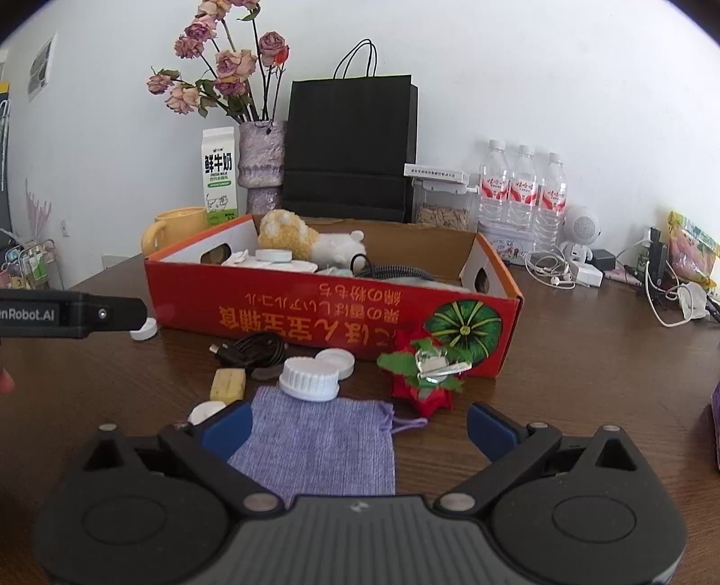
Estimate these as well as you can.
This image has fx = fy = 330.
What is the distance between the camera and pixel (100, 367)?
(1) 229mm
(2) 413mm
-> (1) 229mm
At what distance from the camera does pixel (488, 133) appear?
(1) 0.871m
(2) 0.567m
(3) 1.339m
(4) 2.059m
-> (2) 0.567m
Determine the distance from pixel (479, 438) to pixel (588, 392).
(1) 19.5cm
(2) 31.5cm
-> (1) 19.5cm
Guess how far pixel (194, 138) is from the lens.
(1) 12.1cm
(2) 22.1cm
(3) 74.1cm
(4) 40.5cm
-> (3) 74.1cm
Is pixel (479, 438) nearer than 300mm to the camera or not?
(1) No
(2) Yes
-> (2) Yes
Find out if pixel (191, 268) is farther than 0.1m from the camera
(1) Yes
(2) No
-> (1) Yes
